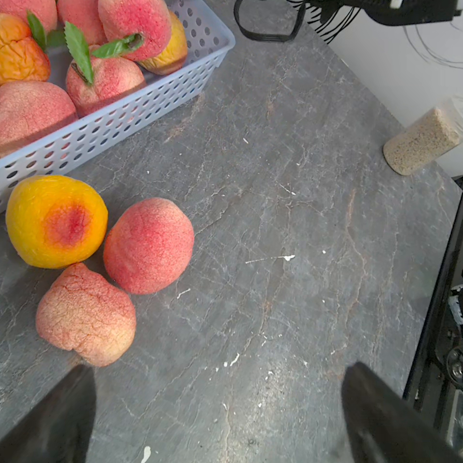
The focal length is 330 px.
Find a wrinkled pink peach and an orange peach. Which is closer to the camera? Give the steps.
Wrinkled pink peach: at (35, 108), depth ~ 25.0 cm
Orange peach: at (86, 314), depth ~ 21.4 cm
Compare the depths: 21.4 < 25.0
Answer: orange peach
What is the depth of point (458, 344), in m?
0.413
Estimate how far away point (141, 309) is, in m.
0.286
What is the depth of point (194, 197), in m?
0.358
